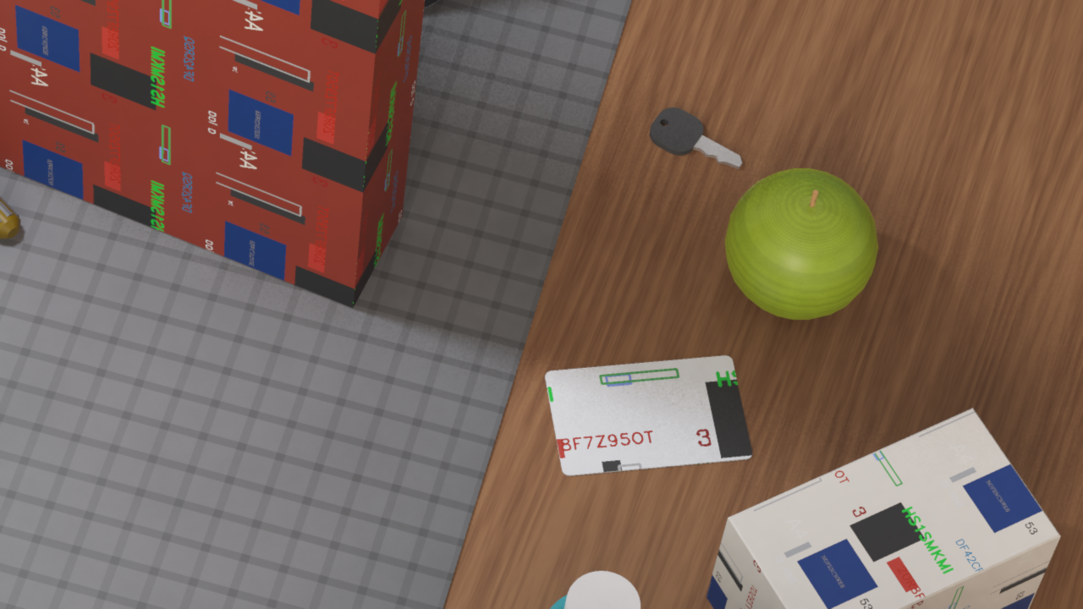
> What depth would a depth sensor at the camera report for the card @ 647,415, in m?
Depth: 1.61m.
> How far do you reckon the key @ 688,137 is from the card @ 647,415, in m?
The distance is about 0.15m.
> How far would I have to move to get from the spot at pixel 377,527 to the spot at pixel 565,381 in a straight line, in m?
Close to 0.11m.
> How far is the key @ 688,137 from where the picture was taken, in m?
1.69m.
